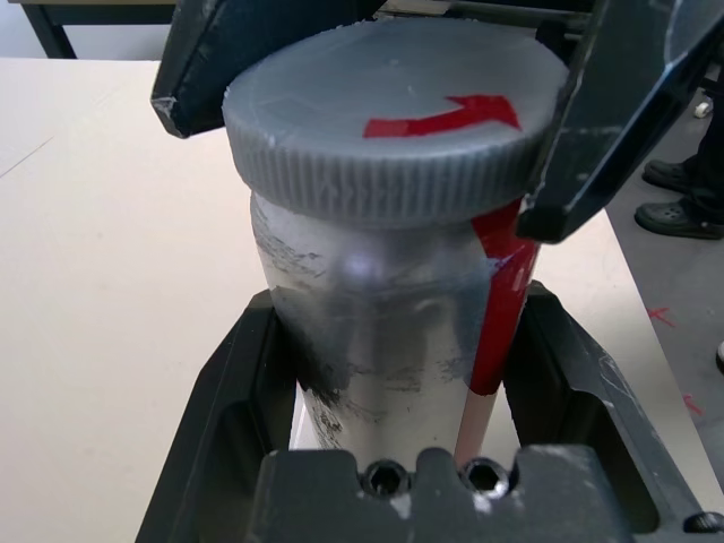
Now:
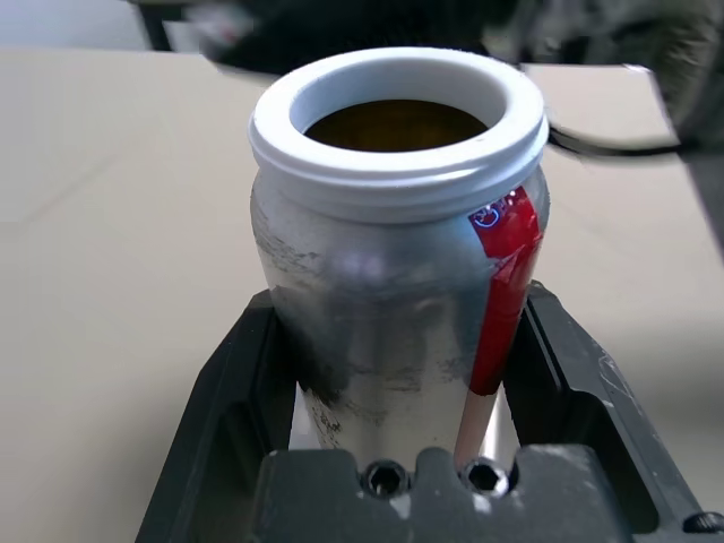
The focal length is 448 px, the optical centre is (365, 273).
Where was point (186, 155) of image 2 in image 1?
[77, 165]
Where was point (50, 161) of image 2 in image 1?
out of view
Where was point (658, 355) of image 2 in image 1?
hidden
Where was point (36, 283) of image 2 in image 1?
out of view
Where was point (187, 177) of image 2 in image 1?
[79, 189]
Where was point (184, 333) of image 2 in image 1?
[82, 364]
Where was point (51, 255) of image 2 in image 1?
out of view
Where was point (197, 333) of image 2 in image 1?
[96, 362]
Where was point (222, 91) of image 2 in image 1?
[117, 92]
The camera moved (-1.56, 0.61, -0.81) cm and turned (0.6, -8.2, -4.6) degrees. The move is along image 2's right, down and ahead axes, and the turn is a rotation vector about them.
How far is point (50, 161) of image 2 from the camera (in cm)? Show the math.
Same point in image 1: out of view, so can't triangulate
Depth by eye ~ 46.9 cm
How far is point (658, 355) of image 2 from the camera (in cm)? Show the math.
Same point in image 1: hidden, so can't triangulate
Depth by eye ~ 29.8 cm
